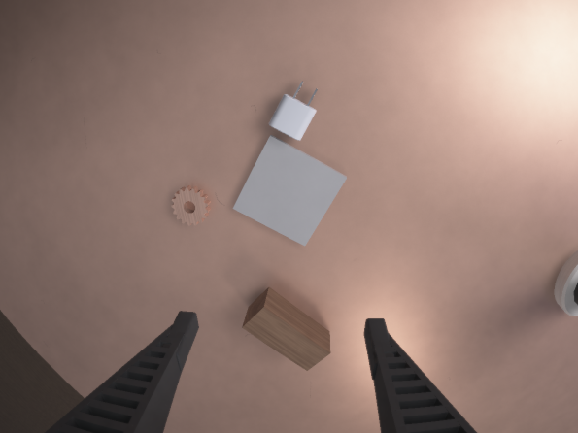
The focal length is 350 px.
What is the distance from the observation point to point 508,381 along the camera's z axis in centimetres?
37.6

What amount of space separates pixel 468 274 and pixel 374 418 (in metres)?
0.241

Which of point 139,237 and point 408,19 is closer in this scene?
point 408,19

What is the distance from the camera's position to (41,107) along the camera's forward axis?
0.297 metres

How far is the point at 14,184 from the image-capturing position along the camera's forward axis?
33.2cm

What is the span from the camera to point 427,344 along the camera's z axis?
358 millimetres

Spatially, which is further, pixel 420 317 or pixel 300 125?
pixel 420 317

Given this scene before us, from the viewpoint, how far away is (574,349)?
353 mm

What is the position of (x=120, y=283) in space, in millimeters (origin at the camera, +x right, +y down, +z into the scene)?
(-189, 74, 362)

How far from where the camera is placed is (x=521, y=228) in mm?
301

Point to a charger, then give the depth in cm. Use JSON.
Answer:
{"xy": [292, 116], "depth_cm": 26.8}

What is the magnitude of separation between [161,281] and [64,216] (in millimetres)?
135

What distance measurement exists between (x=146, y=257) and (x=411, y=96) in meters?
0.298

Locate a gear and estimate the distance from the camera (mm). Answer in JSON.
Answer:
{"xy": [197, 202], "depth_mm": 310}

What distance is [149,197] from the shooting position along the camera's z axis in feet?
1.057

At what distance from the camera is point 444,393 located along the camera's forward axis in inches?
15.23

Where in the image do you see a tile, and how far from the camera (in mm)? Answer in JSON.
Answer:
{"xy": [289, 190], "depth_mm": 303}

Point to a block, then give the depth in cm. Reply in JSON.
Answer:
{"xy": [287, 329], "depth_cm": 32.0}

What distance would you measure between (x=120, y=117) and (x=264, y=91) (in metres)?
0.138

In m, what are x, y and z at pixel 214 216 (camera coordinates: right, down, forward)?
(-0.069, -0.001, 0.323)
